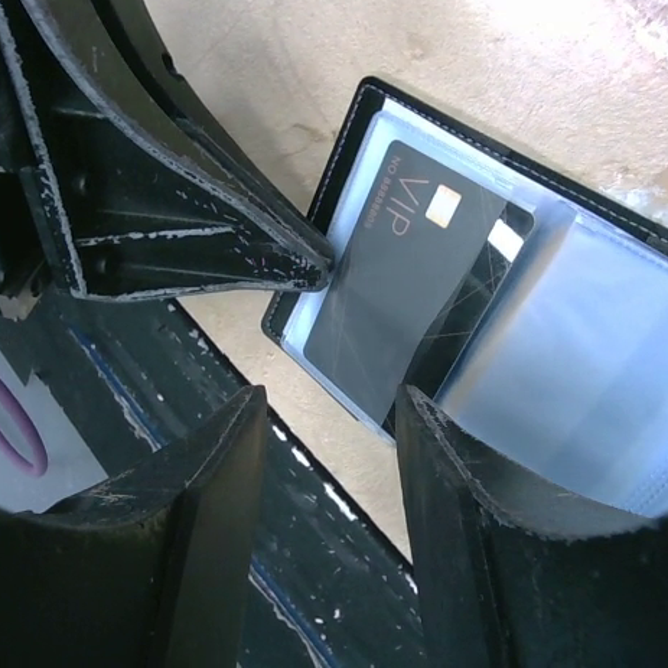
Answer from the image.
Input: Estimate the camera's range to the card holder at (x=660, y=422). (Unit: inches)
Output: 5.8 in.
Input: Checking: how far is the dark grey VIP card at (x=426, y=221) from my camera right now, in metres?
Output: Around 0.178 m.
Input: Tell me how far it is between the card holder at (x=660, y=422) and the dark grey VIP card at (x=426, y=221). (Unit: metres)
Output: Roughly 0.086 m.
